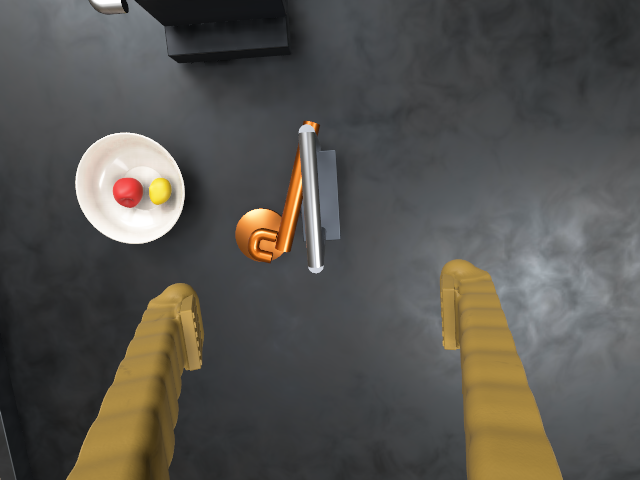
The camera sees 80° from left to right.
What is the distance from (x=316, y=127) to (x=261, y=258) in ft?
0.61

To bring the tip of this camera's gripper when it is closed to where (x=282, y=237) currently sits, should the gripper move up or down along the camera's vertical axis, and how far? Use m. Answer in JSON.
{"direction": "up", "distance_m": 0.041}

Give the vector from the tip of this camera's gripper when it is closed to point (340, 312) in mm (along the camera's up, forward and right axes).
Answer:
(-89, 435, 36)

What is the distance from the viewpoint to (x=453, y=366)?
677 mm

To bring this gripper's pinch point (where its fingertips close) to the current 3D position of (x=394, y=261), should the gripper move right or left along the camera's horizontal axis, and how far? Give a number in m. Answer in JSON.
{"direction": "right", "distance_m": 0.127}

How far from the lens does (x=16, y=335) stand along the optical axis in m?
0.69

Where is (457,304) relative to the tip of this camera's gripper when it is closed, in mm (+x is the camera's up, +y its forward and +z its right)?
(7, -46, 67)

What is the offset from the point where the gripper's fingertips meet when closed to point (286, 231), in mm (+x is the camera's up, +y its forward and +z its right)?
(49, 269, -44)

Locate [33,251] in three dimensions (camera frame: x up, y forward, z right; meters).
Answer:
(-0.020, 0.662, -0.499)

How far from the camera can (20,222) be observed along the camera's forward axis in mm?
654

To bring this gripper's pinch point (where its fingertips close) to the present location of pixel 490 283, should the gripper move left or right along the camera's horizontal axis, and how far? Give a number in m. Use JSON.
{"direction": "right", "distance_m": 0.087}

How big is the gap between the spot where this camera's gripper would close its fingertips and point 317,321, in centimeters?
45.1

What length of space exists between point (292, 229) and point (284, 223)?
1.3cm

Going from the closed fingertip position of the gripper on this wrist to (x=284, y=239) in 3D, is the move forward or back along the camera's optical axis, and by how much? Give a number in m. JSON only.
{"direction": "forward", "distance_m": 0.271}

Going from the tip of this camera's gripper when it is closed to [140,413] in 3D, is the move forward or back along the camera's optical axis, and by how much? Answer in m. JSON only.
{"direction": "back", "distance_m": 0.120}

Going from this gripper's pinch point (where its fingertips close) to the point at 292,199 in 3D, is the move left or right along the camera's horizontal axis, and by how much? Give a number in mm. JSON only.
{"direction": "left", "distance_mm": 36}

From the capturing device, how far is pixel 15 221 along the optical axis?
0.65 m

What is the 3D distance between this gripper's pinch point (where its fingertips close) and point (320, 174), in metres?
0.38

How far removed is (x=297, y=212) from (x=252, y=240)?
0.233 ft

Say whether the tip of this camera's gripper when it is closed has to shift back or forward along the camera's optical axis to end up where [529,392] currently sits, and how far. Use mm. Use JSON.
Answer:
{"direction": "back", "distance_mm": 128}
